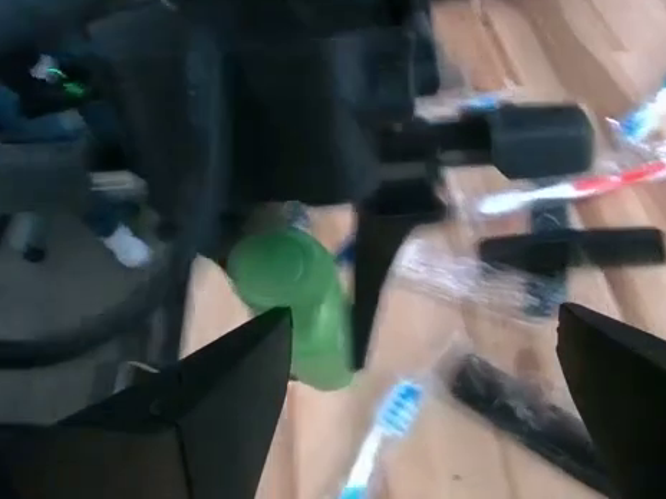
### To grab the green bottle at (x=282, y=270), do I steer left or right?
left

